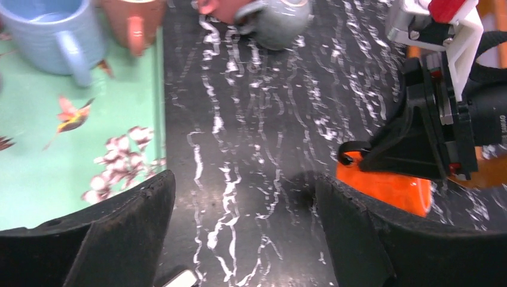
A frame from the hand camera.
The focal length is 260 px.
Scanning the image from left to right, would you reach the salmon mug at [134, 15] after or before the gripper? Before.
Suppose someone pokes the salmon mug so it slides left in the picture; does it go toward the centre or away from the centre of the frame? Away from the centre.
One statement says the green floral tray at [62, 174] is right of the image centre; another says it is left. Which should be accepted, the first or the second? The second.
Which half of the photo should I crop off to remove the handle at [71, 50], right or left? Left.
